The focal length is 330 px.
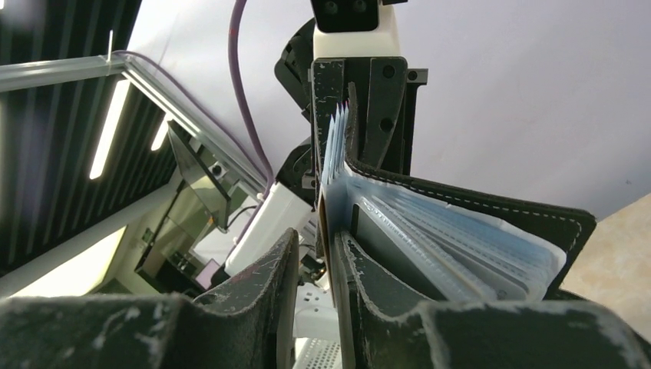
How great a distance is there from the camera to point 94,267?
4149mm

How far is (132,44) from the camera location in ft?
2.536

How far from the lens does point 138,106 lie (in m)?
3.045

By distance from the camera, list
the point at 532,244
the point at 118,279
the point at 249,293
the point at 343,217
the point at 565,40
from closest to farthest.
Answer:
the point at 249,293, the point at 532,244, the point at 343,217, the point at 565,40, the point at 118,279

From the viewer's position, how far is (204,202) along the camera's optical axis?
0.880 meters

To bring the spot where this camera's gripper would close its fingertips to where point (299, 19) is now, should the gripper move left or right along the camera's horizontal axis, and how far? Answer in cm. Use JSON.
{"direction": "left", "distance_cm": 4.5}

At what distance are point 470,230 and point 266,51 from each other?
640 mm

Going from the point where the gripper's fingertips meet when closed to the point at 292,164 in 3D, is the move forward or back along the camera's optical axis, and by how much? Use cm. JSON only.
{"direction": "forward", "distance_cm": 18.5}

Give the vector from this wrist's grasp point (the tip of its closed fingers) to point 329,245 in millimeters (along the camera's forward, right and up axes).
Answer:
(-2, 6, -5)

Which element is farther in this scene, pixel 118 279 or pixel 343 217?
pixel 118 279

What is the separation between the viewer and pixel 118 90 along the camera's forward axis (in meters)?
2.650

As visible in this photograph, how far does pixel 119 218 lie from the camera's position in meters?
4.128

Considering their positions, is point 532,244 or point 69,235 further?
point 69,235

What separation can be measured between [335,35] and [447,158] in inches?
18.42

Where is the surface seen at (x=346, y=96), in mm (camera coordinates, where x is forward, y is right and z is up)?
(206, 13, 56)

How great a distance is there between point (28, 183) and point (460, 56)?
10.679 ft

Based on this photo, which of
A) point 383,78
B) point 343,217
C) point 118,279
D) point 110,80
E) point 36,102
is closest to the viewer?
point 343,217

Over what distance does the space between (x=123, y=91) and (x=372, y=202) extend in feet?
10.421

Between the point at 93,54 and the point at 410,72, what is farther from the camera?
the point at 93,54

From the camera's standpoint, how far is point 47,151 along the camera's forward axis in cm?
250.0

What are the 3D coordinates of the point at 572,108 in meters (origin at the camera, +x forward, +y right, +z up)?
(0.519, 0.390, 0.123)

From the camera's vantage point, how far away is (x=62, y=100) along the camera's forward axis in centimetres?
229.0

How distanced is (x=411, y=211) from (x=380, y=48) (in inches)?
5.32

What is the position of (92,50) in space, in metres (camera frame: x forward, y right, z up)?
(2.129, -1.515, 0.885)

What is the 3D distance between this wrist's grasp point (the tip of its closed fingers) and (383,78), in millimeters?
104

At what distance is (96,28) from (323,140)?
2520 millimetres

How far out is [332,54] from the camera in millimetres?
217
